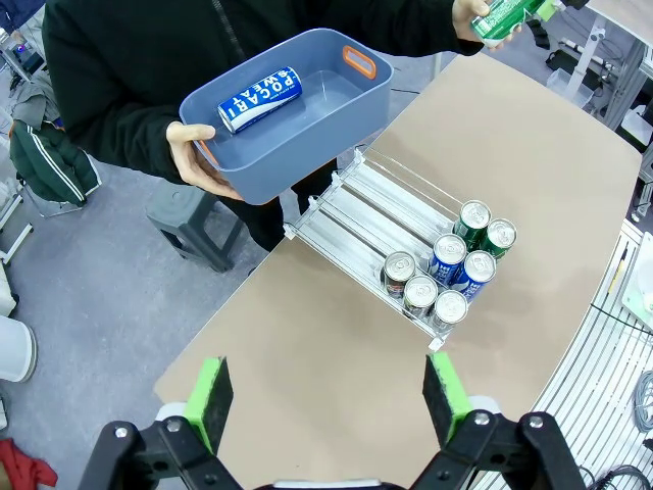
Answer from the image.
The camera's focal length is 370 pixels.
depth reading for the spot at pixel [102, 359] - 1.618 meters
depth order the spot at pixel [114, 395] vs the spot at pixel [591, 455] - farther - The spot at pixel [114, 395]
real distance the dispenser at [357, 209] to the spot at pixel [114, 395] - 1.618 meters
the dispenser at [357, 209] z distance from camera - 0.748 meters
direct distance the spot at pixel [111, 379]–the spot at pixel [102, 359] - 0.124 meters
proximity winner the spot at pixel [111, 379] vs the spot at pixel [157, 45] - The spot at pixel [157, 45]
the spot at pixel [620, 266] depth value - 0.742 meters
